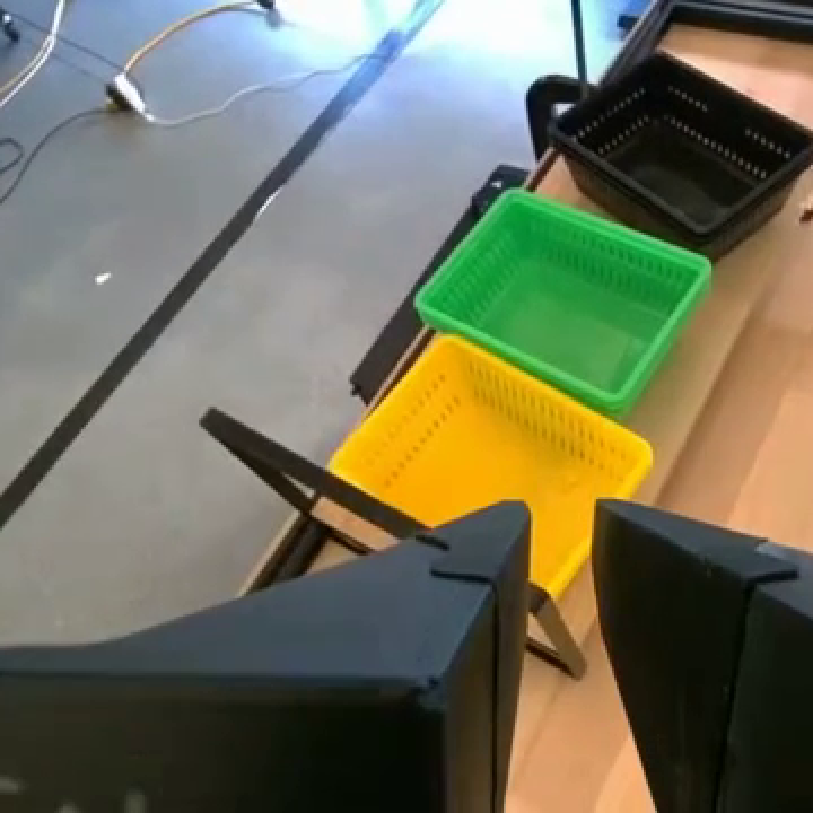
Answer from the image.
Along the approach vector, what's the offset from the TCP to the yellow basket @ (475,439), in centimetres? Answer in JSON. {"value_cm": 37.6}
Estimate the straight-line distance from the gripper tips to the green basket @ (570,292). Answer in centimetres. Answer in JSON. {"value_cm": 43.9}
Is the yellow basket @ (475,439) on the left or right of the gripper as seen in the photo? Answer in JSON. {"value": "left"}
